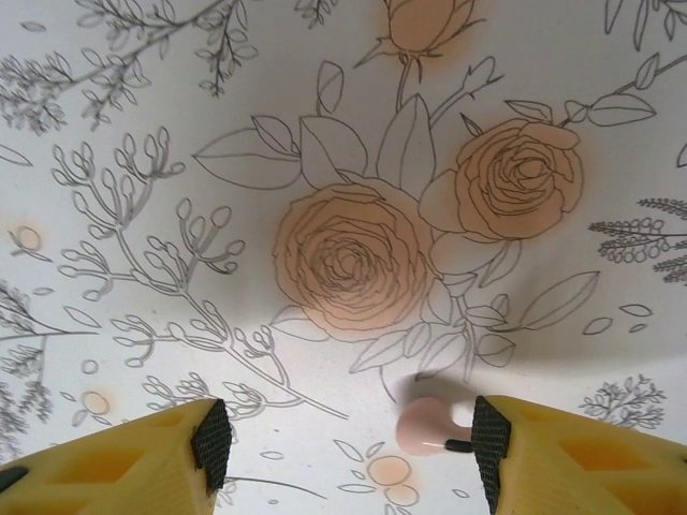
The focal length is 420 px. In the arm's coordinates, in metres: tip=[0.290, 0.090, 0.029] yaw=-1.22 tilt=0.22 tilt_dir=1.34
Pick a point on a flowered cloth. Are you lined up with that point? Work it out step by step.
Flowered cloth: at (161, 107)
Where the gripper would land: (364, 368)
Gap right in the image ≈ -0.046 m
Gap up in the image ≈ 0.066 m
Image right, in the arm's axes = (cos(yaw), sin(yaw)) = (cos(-1.22), sin(-1.22)) = (0.344, -0.939)
Image up, in the arm's axes = (-sin(yaw), cos(yaw)) = (0.939, 0.344)
Move = gap right × image right + gap up × image up = -0.046 × (0.344, -0.939) + 0.066 × (0.939, 0.344) = (0.046, 0.066) m
New position = tip + move = (0.290, 0.090) + (0.046, 0.066) = (0.336, 0.156) m
Distance to move = √(0.046² + 0.066²) = 0.080 m
Lined up (within 0.02 m)? 0.080 ≥ 0.02, so no
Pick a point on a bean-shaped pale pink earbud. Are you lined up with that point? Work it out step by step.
Bean-shaped pale pink earbud: at (428, 426)
Where the gripper would land: (364, 368)
Gap right in the image ≈ 0.018 m
Gap up in the image ≈ -0.013 m
Image right, in the arm's axes = (cos(yaw), sin(yaw)) = (cos(-1.22), sin(-1.22)) = (0.344, -0.939)
Image up, in the arm's axes = (-sin(yaw), cos(yaw)) = (0.939, 0.344)
Move = gap right × image right + gap up × image up = 0.018 × (0.344, -0.939) + (-0.013) × (0.939, 0.344) = (-0.006, -0.021) m
New position = tip + move = (0.290, 0.090) + (-0.006, -0.021) = (0.284, 0.069) m
Distance to move = √((-0.006)² + (-0.021)²) = 0.022 m
Lined up (within 0.02 m)? 0.022 ≥ 0.02, so no
